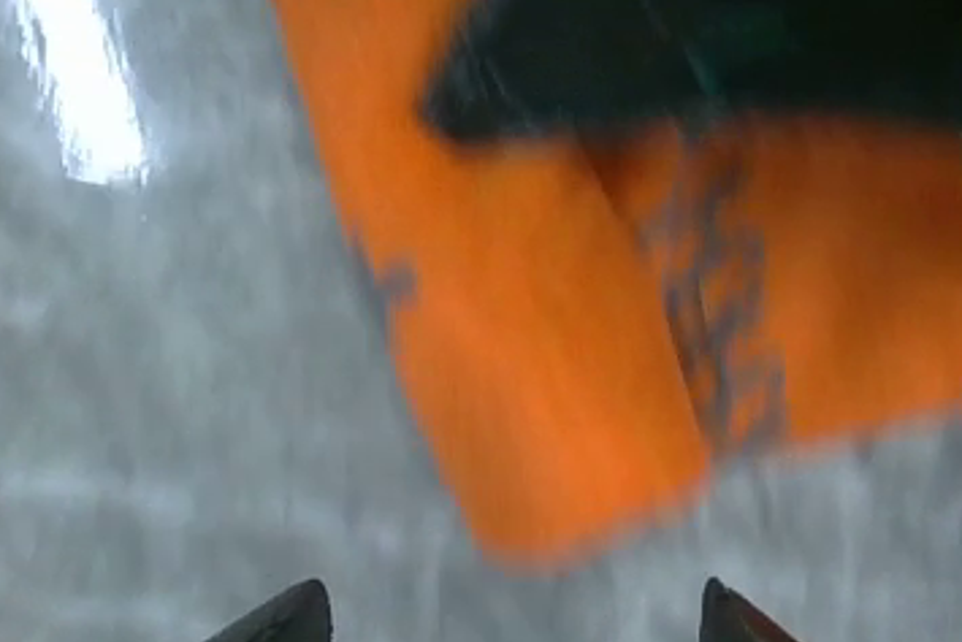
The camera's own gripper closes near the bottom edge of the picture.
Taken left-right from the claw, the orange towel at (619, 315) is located two centimetres to the right.
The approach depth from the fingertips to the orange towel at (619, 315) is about six centimetres.
